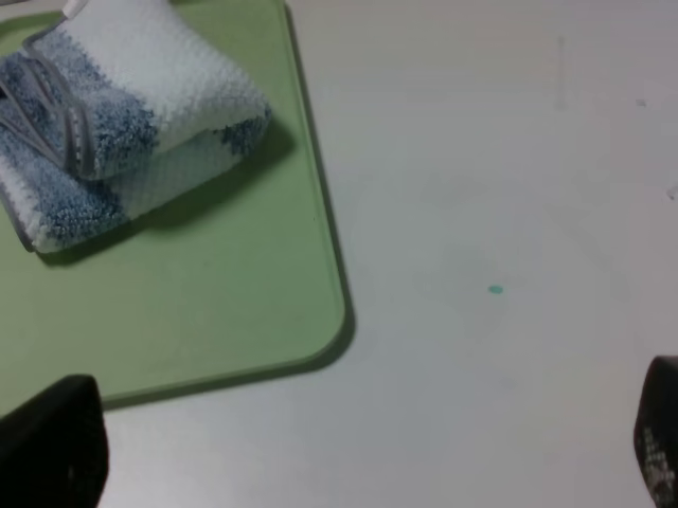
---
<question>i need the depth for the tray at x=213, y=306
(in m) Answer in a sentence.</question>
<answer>From the look of it, the tray at x=213, y=306 is 0.399 metres from the camera.</answer>
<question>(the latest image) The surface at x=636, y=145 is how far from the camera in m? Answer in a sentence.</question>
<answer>The camera depth at the surface at x=636, y=145 is 0.457 metres.</answer>
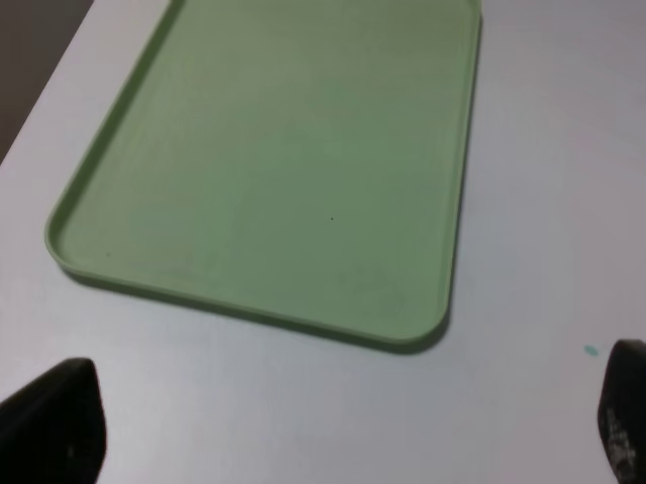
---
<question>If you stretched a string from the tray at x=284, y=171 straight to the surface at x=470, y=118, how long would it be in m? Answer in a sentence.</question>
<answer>Taking depth into account, the tray at x=284, y=171 and the surface at x=470, y=118 are 0.162 metres apart.</answer>
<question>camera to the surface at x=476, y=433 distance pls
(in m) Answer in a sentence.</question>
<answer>The range from the camera to the surface at x=476, y=433 is 0.354 metres.</answer>
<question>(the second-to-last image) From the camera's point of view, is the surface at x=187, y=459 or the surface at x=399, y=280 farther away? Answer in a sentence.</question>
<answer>Comparing the surface at x=399, y=280 with the surface at x=187, y=459, the object at greater depth is the surface at x=399, y=280.</answer>
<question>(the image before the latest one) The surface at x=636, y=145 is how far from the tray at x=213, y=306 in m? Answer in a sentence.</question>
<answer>Going straight from the tray at x=213, y=306 to the surface at x=636, y=145 covers 0.313 metres.</answer>
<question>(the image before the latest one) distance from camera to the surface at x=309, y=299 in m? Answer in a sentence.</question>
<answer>The z-distance from the camera to the surface at x=309, y=299 is 0.397 metres.</answer>
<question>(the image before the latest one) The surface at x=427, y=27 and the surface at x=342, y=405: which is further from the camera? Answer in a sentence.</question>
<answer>Between the surface at x=427, y=27 and the surface at x=342, y=405, the one lying at greater depth is the surface at x=427, y=27.</answer>
